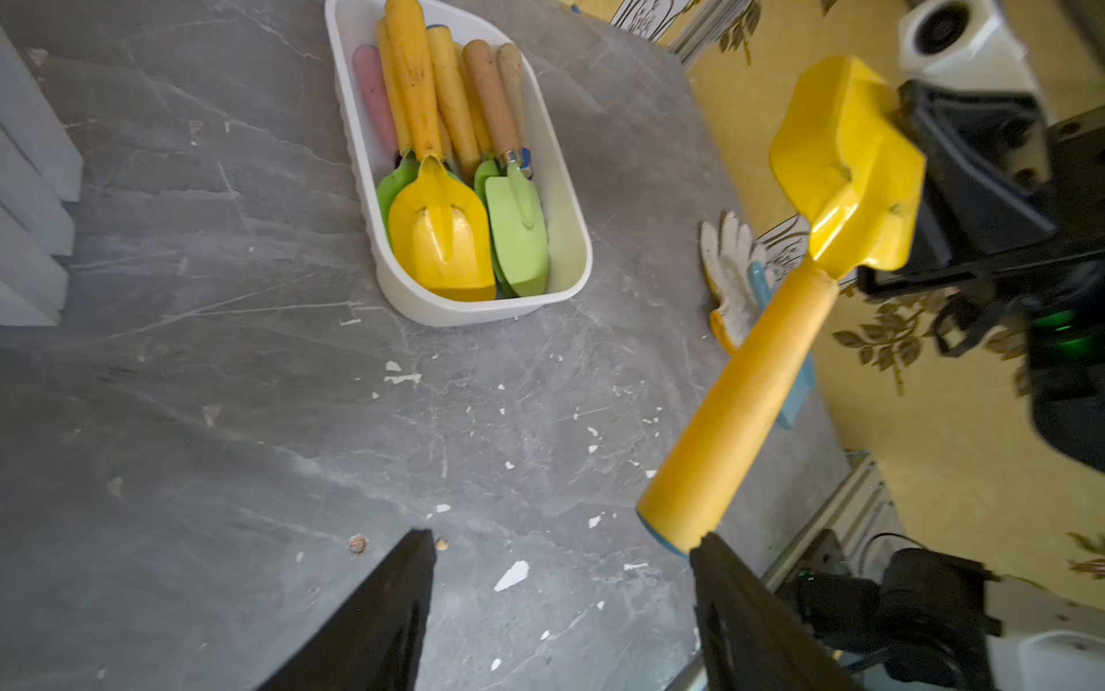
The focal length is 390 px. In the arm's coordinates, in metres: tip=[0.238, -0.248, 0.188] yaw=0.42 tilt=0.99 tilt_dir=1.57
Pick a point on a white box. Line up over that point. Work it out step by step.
White box: at (455, 311)
Spot straight below the gripper: (397, 527)
Offset right in the image ≈ 0.004 m
Offset up in the image ≈ 0.113 m
Image right, in the arm's axes = (cos(yaw), sin(yaw)) = (cos(0.42), sin(0.42)) = (0.913, 0.408)
Image up, in the arm's axes = (-sin(yaw), cos(yaw)) = (-0.408, 0.913)
Move = offset right × image right + offset up × image up = 0.004 × (0.913, 0.408) + 0.113 × (-0.408, 0.913) = (-0.042, 0.105) m
New position = tip + move = (0.238, -0.248) + (-0.042, 0.105) = (0.196, -0.143) m
Length of the move = √((-0.042)² + 0.105²) = 0.113 m
Lined up already (within 0.02 m)? 0.113 ≥ 0.02, so no
